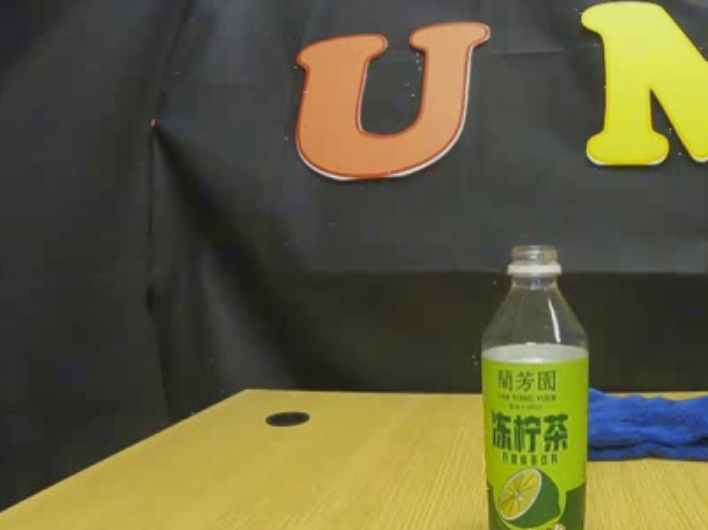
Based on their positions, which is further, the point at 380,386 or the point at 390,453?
the point at 380,386

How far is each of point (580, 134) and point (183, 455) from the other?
62.8 cm

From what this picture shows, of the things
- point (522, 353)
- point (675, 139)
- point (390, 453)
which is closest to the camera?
point (522, 353)

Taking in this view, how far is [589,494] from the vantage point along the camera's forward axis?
0.36 m

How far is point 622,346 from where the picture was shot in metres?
0.62

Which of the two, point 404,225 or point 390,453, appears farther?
point 404,225

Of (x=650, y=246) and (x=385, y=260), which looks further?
(x=385, y=260)

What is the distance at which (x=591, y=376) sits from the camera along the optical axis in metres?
0.64

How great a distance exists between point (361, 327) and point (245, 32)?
0.60m

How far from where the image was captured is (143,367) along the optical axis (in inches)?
33.20

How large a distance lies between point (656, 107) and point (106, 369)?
0.88 m

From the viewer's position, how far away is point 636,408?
45.6 cm

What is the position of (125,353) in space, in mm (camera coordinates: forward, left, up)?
(827, 368, -136)

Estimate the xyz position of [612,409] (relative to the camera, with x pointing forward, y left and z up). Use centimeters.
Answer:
(47.0, -24.0, -15.4)

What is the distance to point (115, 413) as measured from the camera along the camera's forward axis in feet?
2.60

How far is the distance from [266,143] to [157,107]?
0.829 feet

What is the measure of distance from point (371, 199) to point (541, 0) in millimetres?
407

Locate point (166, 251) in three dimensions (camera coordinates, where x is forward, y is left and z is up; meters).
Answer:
(0.868, 0.304, 0.033)

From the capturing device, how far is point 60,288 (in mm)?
765

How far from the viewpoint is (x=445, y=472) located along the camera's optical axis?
433mm

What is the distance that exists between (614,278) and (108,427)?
2.507 ft

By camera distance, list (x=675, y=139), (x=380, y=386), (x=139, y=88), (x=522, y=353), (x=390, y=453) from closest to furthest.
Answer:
(x=522, y=353) → (x=390, y=453) → (x=675, y=139) → (x=380, y=386) → (x=139, y=88)

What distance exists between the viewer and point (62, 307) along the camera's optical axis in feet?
2.51
